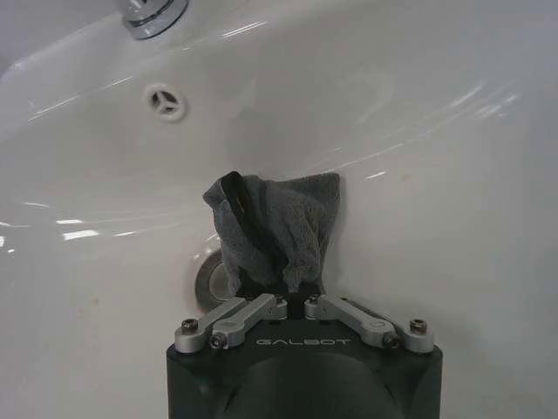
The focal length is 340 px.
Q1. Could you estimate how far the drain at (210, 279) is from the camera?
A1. Approximately 26.4 cm.

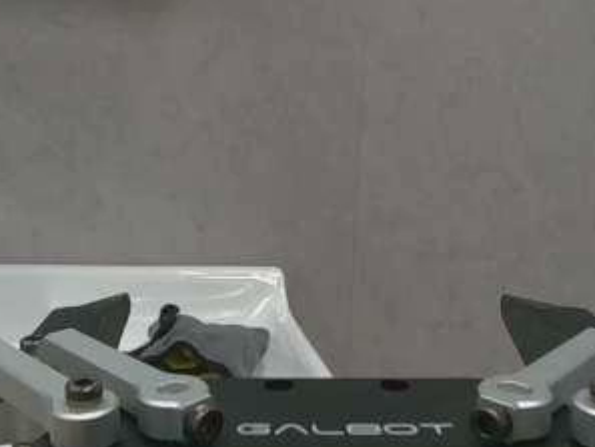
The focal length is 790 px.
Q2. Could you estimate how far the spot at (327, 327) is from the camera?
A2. Approximately 81.3 cm.

